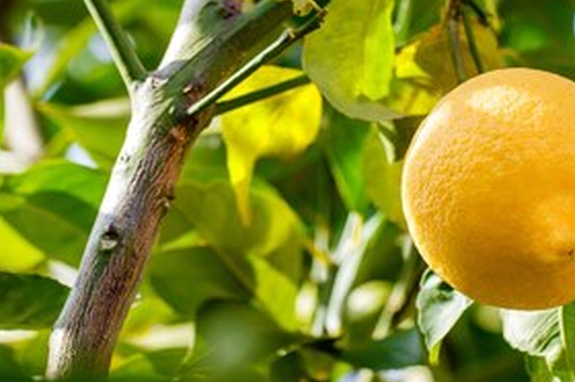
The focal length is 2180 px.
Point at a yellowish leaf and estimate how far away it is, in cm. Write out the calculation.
Position in the image: (267, 128)
Opposite edges: (233, 192), (302, 72)
Size in pixels = √((302 − 233)² + (192 − 72)²) = 138 px
Actual size ≈ 4.9 cm
Distance = focal length × actual size / size in pixels = 2180 × 4.9 / 138 = 77.4 cm
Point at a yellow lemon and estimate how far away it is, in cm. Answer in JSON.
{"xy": [520, 189], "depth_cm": 64.4}
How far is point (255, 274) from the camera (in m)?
0.819
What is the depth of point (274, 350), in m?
0.792
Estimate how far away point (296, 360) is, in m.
0.799
